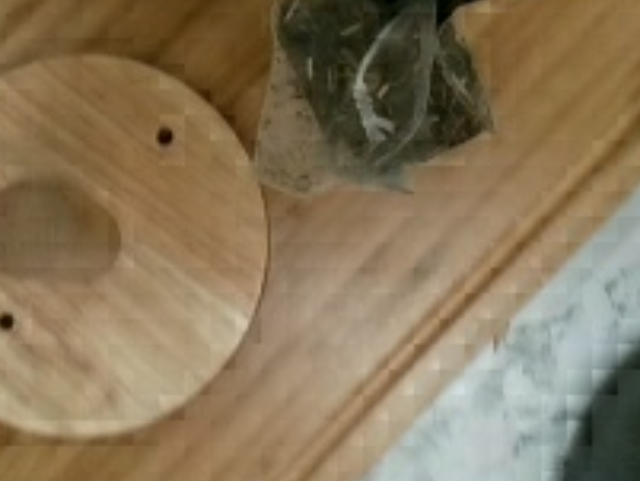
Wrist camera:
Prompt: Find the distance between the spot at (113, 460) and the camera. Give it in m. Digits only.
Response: 0.386

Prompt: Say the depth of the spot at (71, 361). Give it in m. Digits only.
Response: 0.362

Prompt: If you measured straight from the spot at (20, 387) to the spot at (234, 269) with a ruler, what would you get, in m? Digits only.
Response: 0.091

